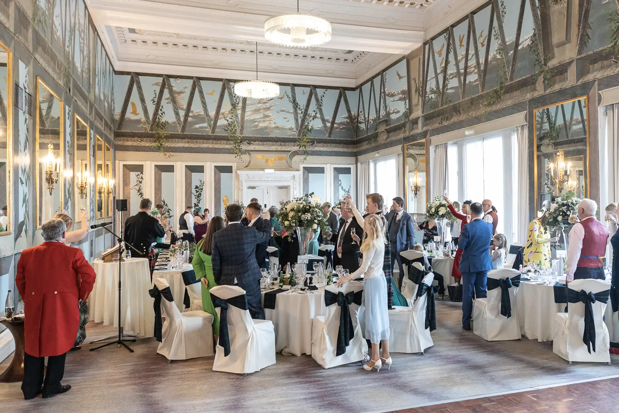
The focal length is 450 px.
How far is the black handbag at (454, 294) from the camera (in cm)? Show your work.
Edge pixels: (454, 284), (454, 301)
Real size ≈ 31.0 cm
Size in the image = 301 − 284 = 17 px
Distance from the camera = focal length × real size ÷ size in the image = 450 × 31.0 ÷ 17 = 820.6 cm
